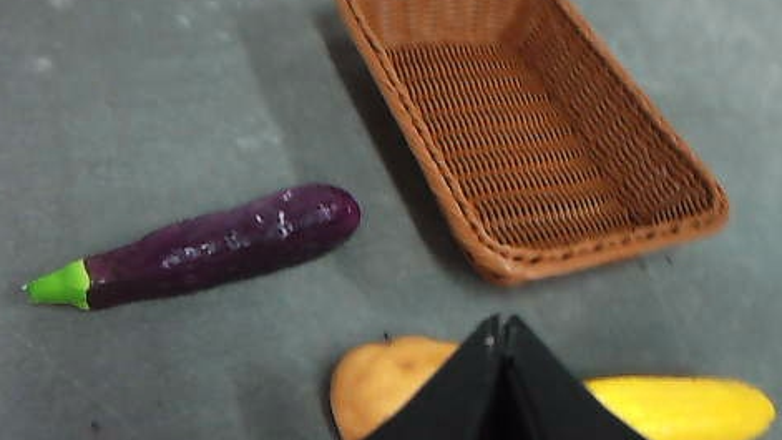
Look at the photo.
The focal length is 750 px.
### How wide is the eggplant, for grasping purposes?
About 3.9 centimetres.

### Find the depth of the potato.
About 35.0 centimetres.

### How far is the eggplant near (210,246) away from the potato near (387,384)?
About 12.6 centimetres.

